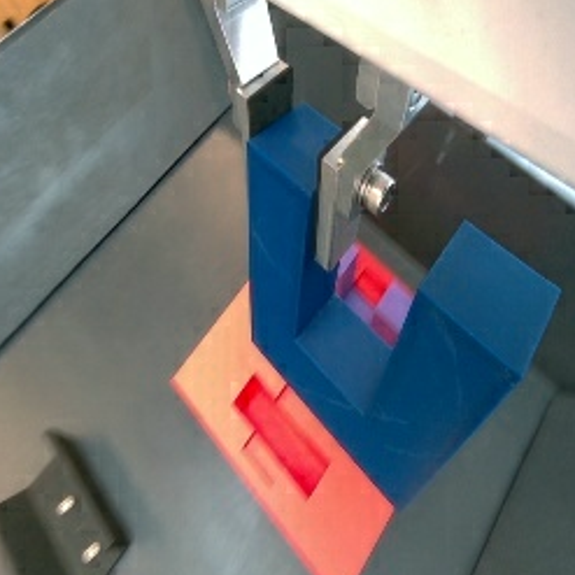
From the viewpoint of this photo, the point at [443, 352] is 105 mm away.
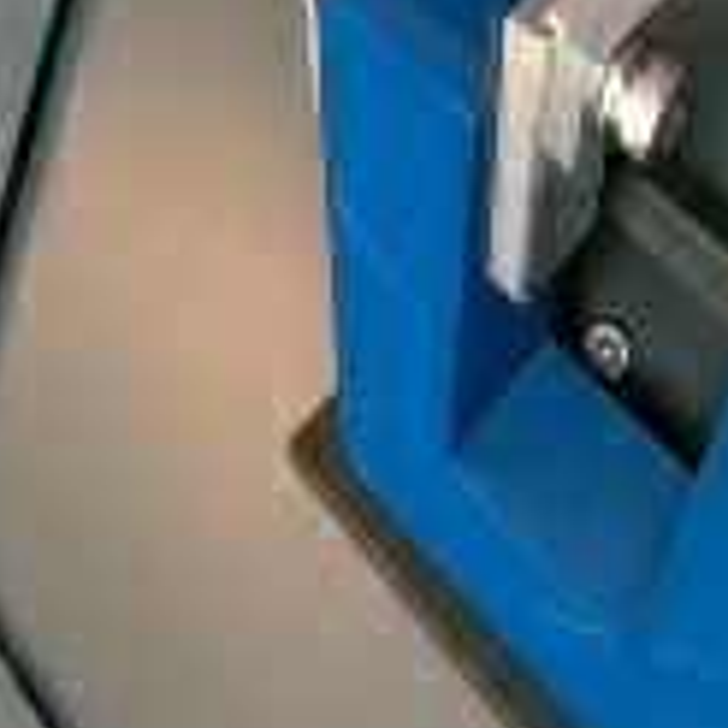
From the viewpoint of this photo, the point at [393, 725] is 248 mm away.
